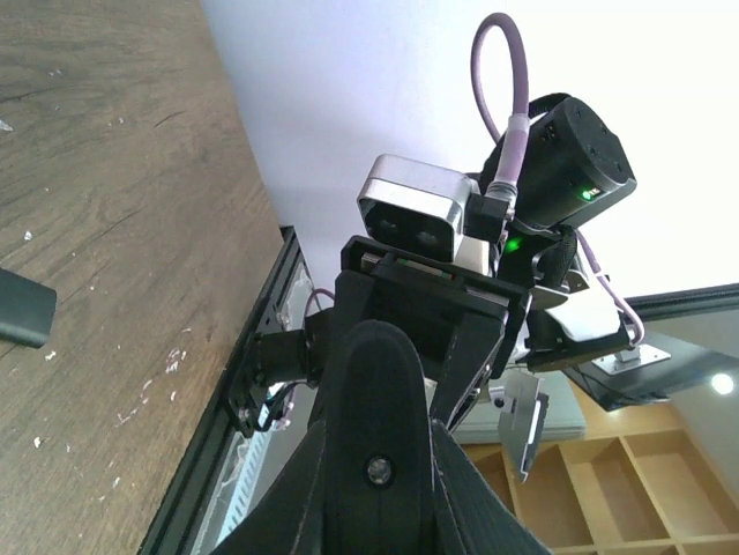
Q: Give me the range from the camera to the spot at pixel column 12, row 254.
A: approximately 27.2 cm
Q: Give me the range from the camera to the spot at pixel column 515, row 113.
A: approximately 20.7 cm
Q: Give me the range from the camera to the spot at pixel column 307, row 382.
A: approximately 55.8 cm
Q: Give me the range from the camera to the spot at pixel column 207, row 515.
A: approximately 41.8 cm
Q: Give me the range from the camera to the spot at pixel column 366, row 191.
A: approximately 18.3 cm
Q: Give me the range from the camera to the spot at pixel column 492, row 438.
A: approximately 365.1 cm
